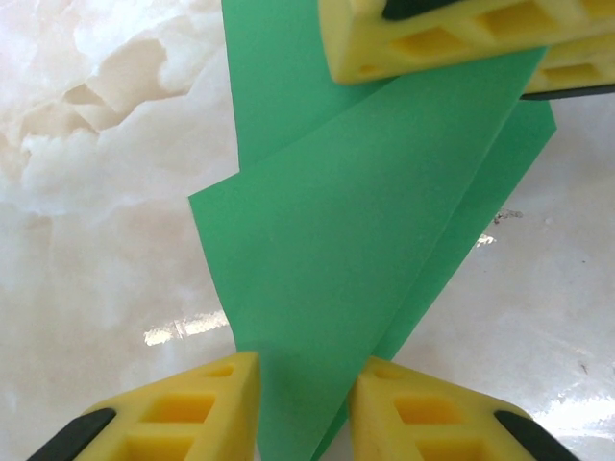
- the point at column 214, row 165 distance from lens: 12.3 cm
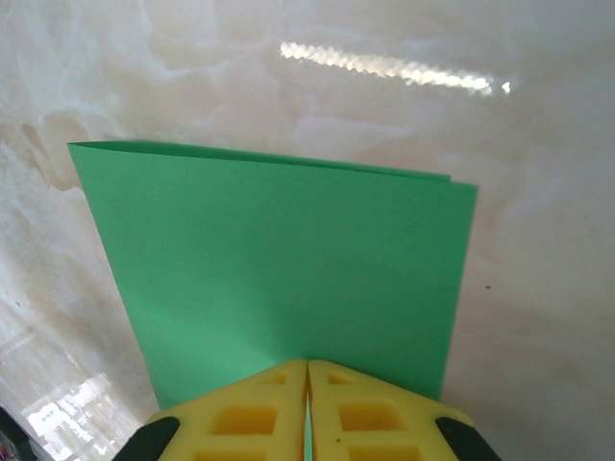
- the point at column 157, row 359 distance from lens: 13.1 cm
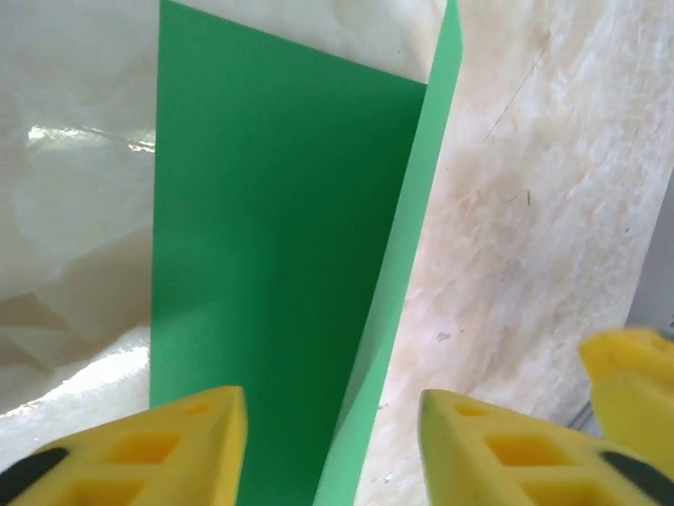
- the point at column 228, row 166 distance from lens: 10.8 cm
